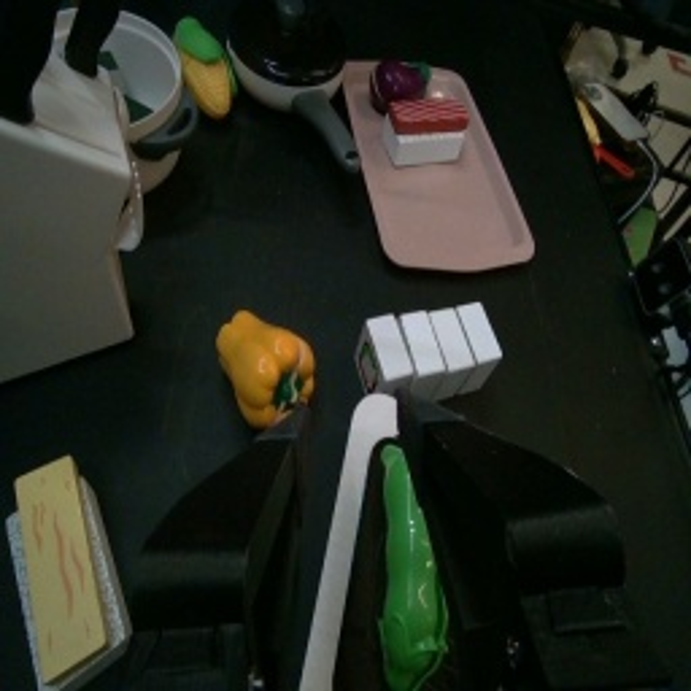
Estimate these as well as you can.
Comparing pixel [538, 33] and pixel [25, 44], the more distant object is pixel [538, 33].
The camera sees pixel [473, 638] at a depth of 3.9 in.
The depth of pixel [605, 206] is 17.2 in.
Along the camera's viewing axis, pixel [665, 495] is 11.9 in out.
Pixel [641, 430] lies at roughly 12.7 in from the camera.
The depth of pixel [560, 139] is 18.7 in.
